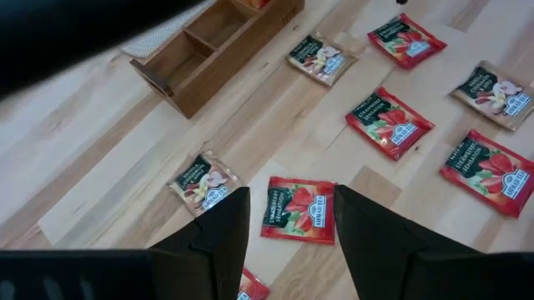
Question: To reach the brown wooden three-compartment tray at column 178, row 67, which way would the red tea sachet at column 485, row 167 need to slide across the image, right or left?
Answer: left

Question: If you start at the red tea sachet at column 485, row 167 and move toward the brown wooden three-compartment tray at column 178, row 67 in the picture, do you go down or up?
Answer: up

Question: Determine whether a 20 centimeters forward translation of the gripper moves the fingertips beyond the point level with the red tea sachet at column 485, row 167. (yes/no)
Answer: yes

